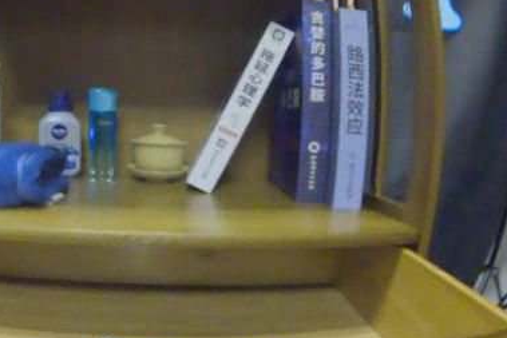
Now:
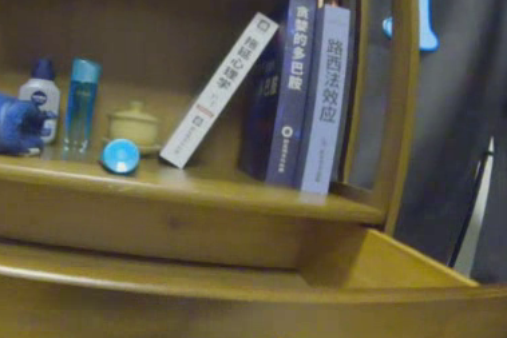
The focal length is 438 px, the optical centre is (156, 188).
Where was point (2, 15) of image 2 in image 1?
[10, 46]
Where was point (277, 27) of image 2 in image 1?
[293, 35]
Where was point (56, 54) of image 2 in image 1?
[71, 82]
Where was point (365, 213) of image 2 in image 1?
[399, 233]
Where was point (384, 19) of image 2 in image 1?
[403, 4]
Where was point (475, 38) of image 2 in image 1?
[496, 12]
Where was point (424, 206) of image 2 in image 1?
[464, 193]
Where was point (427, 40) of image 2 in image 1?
[449, 20]
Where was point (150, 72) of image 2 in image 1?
[169, 89]
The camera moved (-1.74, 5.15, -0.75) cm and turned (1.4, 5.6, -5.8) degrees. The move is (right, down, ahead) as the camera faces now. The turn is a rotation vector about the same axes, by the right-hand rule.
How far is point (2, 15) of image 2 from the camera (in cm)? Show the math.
In image 1: (10, 46)
Lens distortion: too large to triangulate
Depth ≈ 63.7 cm
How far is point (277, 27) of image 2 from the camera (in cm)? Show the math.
In image 1: (293, 35)
Lens distortion: too large to triangulate
Depth ≈ 51.5 cm
